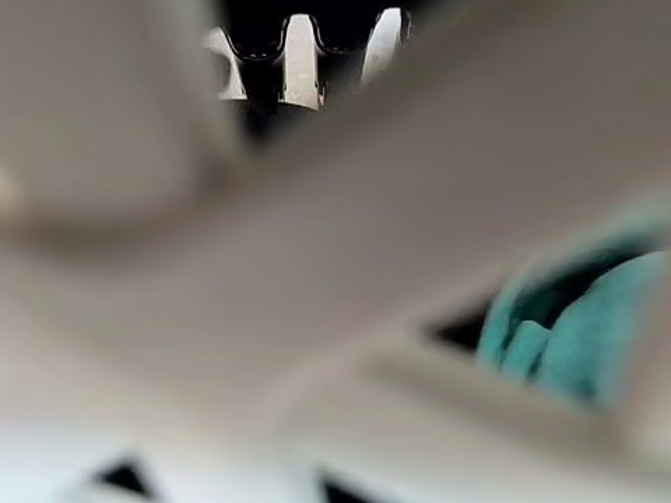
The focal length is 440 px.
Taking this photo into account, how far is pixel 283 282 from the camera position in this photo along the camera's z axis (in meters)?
0.040

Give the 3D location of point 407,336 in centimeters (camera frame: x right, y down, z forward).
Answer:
(0.7, 0.8, 4.4)

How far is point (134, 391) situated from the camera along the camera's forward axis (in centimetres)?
5.4

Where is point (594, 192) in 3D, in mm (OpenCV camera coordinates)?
(25, -6, 46)

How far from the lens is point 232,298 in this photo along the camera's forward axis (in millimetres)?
43

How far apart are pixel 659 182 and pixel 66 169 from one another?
6.1 cm

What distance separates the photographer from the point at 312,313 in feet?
0.149

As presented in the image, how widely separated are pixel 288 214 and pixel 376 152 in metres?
0.011

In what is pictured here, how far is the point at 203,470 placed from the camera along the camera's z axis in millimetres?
56

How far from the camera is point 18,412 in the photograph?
0.055m

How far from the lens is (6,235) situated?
0.165 feet

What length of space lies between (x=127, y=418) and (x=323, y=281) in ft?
0.115

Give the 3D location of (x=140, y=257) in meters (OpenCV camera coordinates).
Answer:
(-0.023, 0.001, 0.050)

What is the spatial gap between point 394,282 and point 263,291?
0.48 inches

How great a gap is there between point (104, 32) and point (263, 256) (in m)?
0.029

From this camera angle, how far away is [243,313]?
0.042 m

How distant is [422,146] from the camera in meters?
0.046

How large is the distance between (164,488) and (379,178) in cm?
5.1
